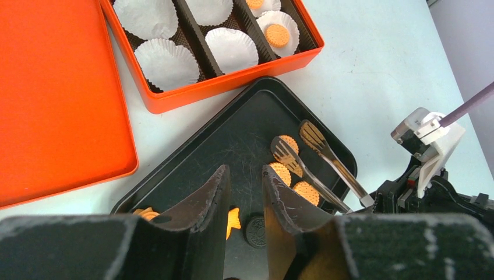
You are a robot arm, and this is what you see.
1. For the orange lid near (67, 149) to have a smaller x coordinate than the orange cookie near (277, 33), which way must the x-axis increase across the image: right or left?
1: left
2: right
2
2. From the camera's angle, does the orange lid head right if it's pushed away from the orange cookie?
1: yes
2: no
2
